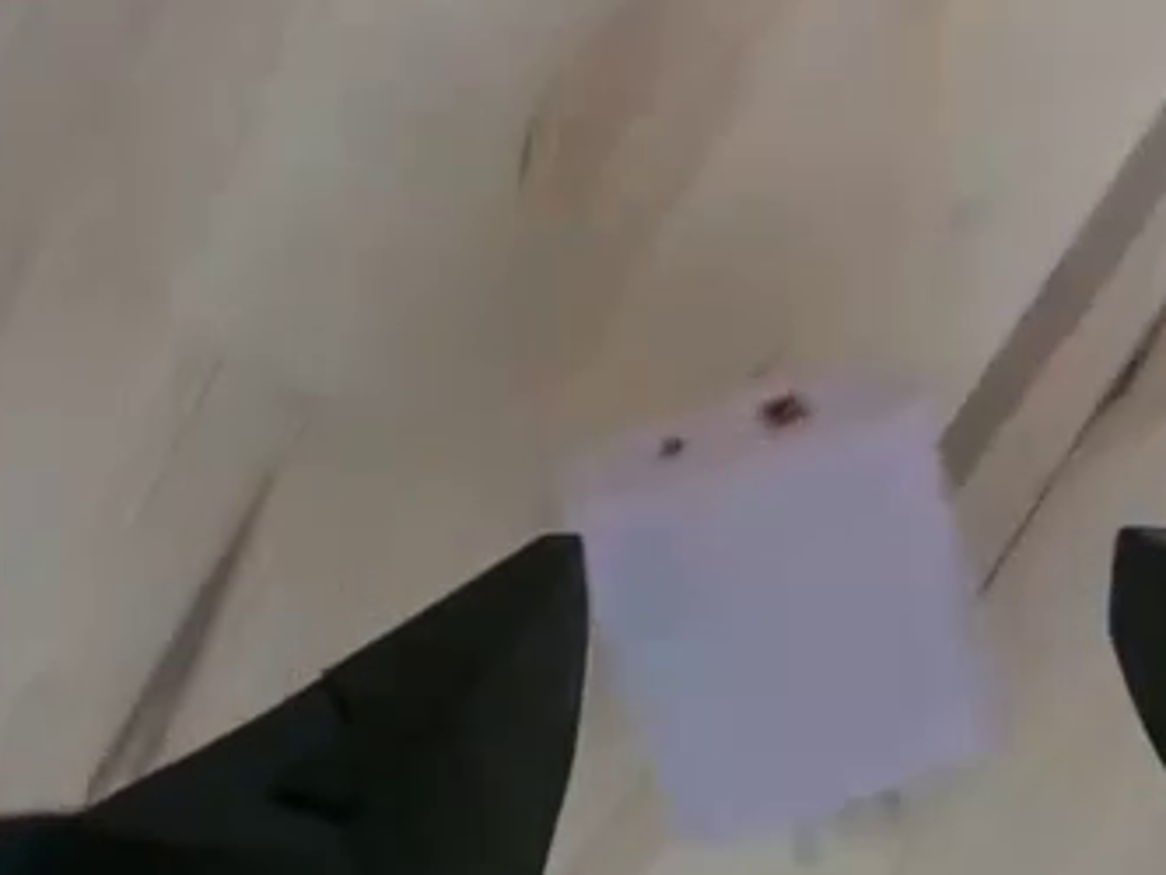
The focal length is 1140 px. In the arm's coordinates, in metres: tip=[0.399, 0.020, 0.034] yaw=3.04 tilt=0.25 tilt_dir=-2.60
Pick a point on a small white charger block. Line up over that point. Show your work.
Small white charger block: at (768, 603)
Where the gripper would land: (819, 539)
Error right in the image ≈ -0.005 m
Error up in the image ≈ -0.007 m
Image right, in the arm's axes = (cos(yaw), sin(yaw)) = (cos(3.04), sin(3.04)) = (-0.995, 0.101)
Image up, in the arm's axes = (-sin(yaw), cos(yaw)) = (-0.101, -0.995)
Move = error right * image right + error up * image up = -0.005 * (-0.995, 0.101) + (-0.007) * (-0.101, -0.995) = (0.006, 0.006) m
New position = tip + move = (0.399, 0.020) + (0.006, 0.006) = (0.405, 0.026) m
Length of the move = sqrt(0.006^2 + 0.006^2) = 0.008 m
Already lined up (within 0.02 m)? 0.008 < 0.02, so yes
